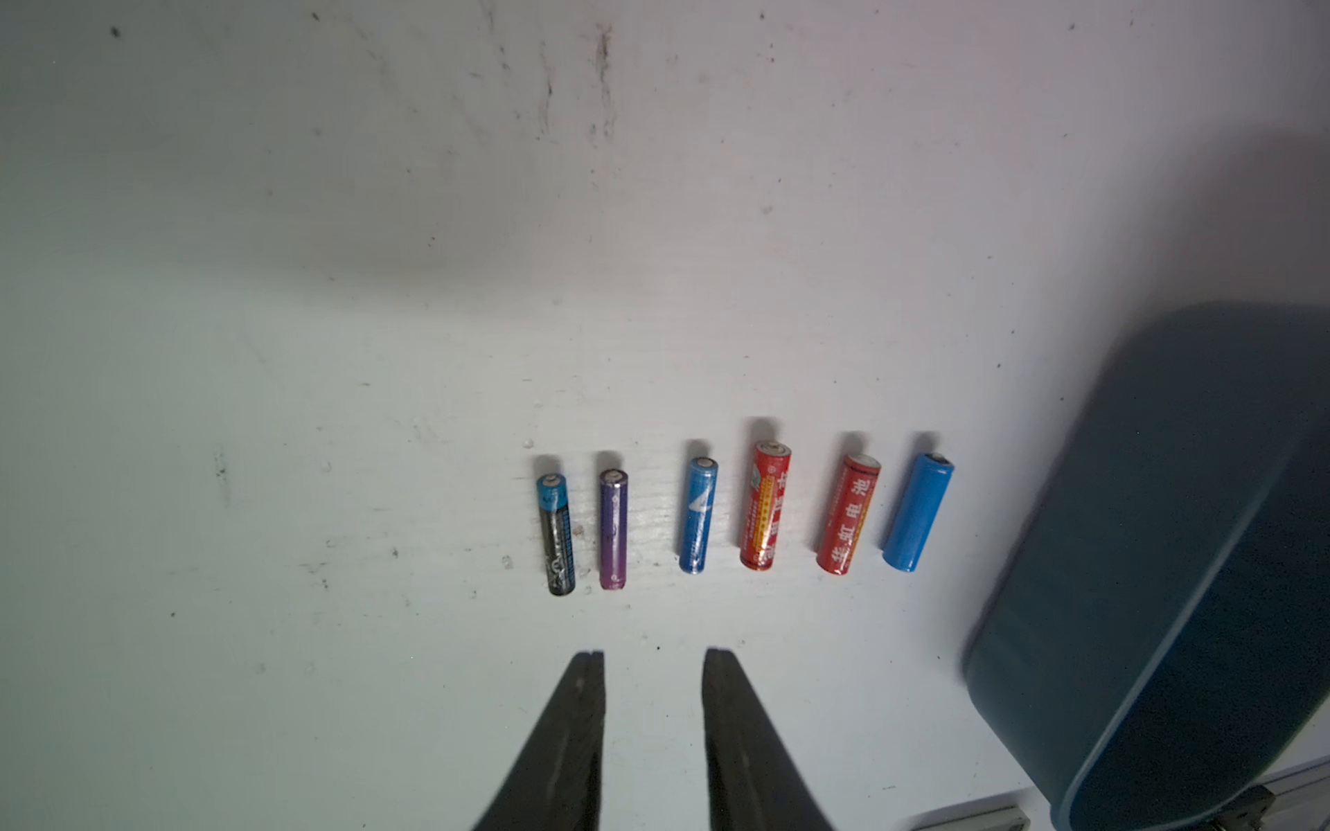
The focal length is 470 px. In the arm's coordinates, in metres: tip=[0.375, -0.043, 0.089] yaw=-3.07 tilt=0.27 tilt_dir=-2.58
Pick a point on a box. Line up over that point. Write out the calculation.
Box: pixel (1178, 555)
Spot straight below the gripper: (610, 495)
Offset right in the picture ≈ 0.206 m
Offset up in the picture ≈ -0.027 m
Picture right, in the arm's axes = (cos(yaw), sin(yaw)) = (cos(-3.07), sin(-3.07)) = (-0.997, -0.072)
Picture up, in the arm's axes = (-sin(yaw), cos(yaw)) = (0.072, -0.997)
Move = offset right · picture right + offset up · picture up = 0.206 · (-0.997, -0.072) + (-0.027) · (0.072, -0.997) = (-0.207, 0.012) m
New position = tip + move = (0.375, -0.043) + (-0.207, 0.012) = (0.168, -0.031) m
Distance to move = √((-0.207)² + 0.012²) = 0.207 m
Lined up already (within 0.02 m)? 0.207 ≥ 0.02, so no
